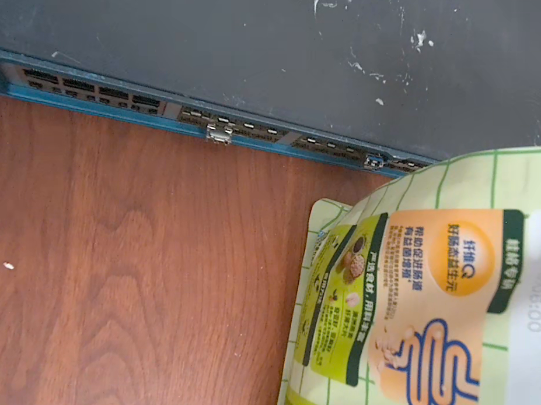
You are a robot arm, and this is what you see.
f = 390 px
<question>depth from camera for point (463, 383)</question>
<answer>Approximately 4.7 inches.</answer>
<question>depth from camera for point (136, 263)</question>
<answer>Approximately 9.2 inches.</answer>
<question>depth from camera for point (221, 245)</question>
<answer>Approximately 9.8 inches.</answer>
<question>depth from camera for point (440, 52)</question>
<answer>Approximately 10.5 inches.</answer>
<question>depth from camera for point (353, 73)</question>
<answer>Approximately 9.5 inches.</answer>
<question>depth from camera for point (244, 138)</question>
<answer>Approximately 9.9 inches.</answer>
